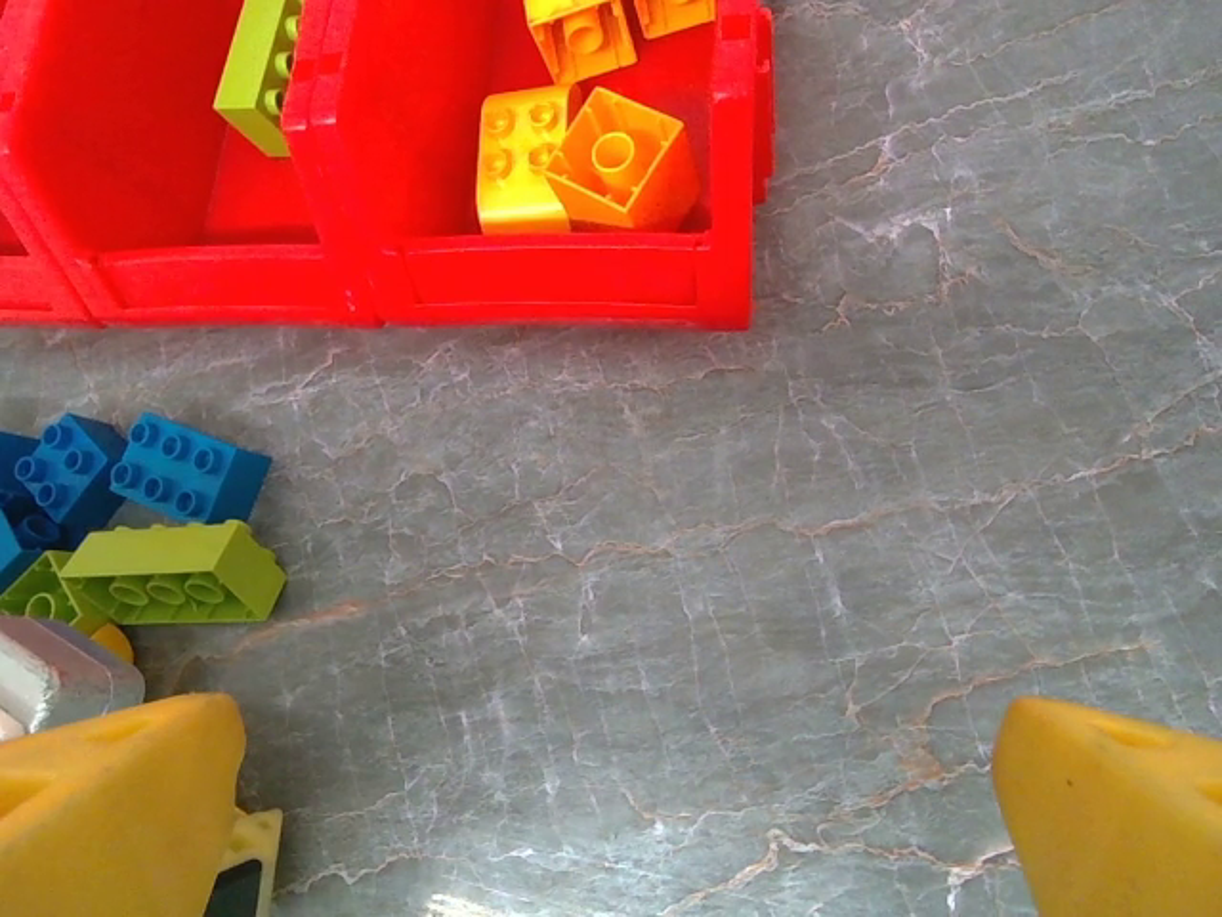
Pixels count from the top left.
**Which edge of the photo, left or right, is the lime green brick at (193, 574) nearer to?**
Left.

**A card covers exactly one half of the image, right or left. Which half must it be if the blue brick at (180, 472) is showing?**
Right.

